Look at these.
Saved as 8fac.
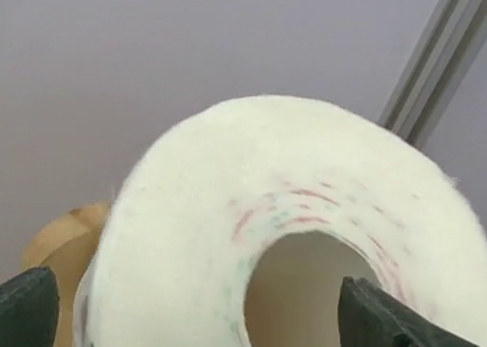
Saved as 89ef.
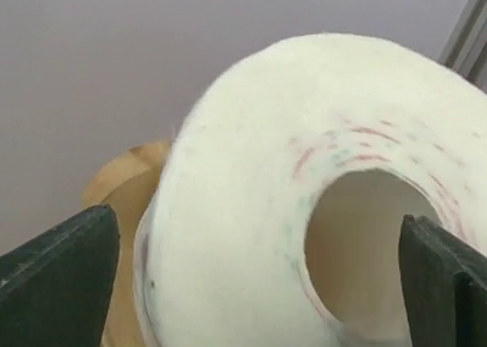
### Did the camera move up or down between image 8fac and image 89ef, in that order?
down

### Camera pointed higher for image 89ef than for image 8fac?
no

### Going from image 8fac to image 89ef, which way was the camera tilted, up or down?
down

